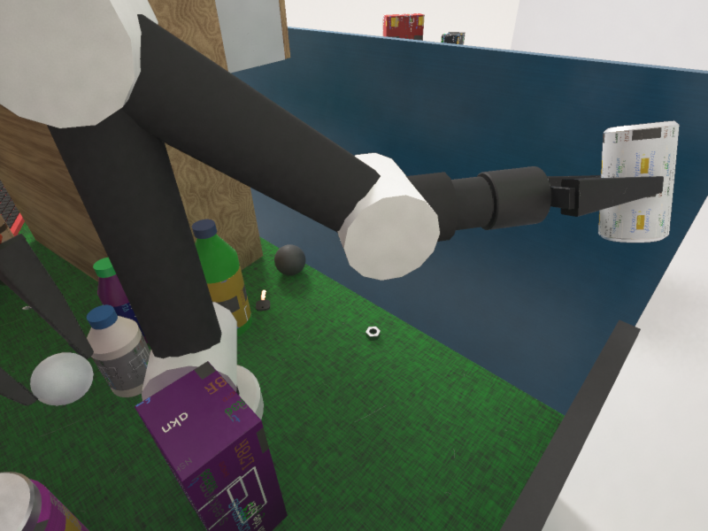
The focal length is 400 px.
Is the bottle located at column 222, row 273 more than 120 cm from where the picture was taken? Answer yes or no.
No
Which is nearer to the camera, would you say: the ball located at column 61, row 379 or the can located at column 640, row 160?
ball
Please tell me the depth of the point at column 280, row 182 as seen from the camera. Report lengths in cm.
33
